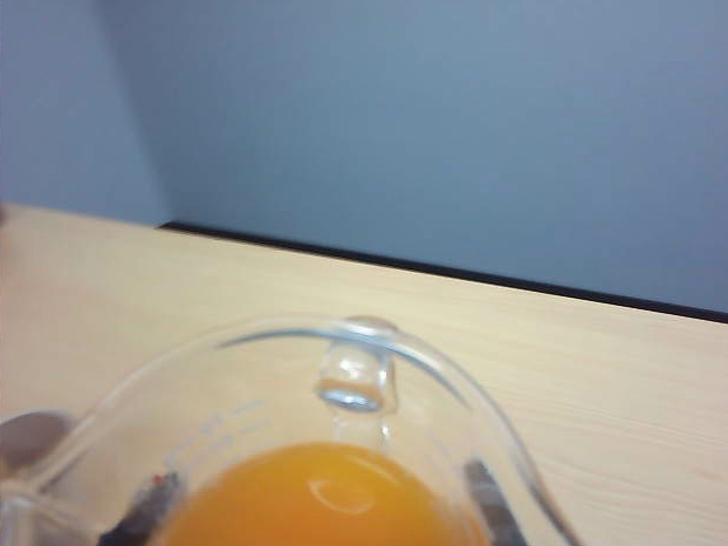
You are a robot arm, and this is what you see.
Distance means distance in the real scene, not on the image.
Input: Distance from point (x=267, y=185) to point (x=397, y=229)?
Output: About 54.2 centimetres.
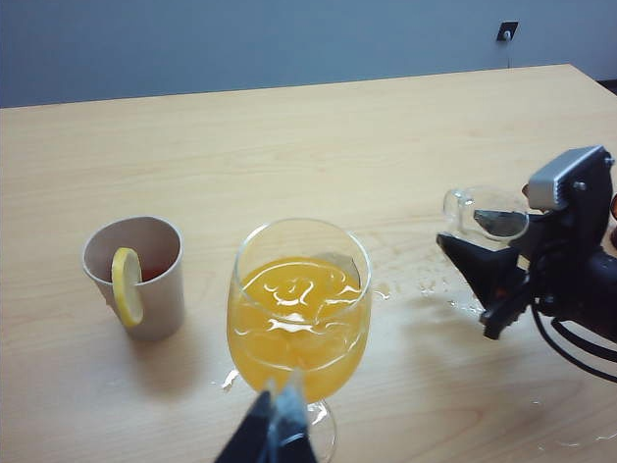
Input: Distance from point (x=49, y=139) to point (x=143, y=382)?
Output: About 38.8 centimetres.
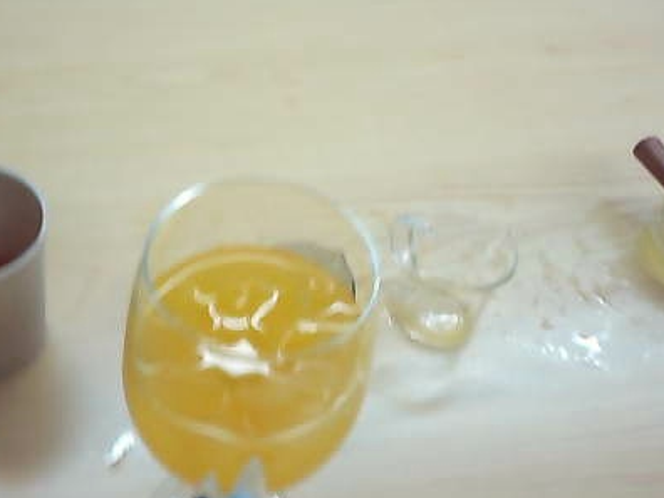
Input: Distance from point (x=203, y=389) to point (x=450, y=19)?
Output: About 55.6 centimetres.
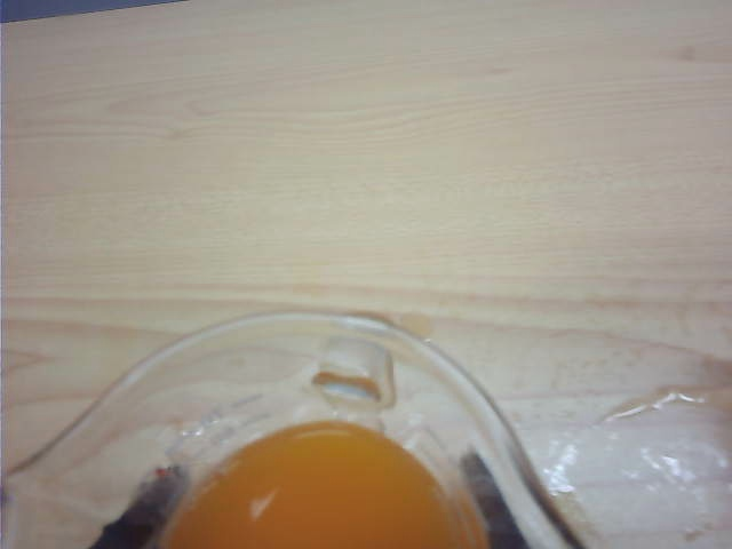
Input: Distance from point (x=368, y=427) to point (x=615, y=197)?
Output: About 12.2 centimetres.
